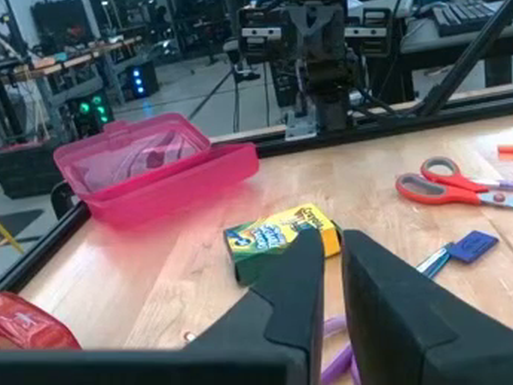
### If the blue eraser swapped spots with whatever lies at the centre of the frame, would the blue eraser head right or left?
left

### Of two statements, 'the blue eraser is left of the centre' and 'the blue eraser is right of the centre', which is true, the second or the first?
the second

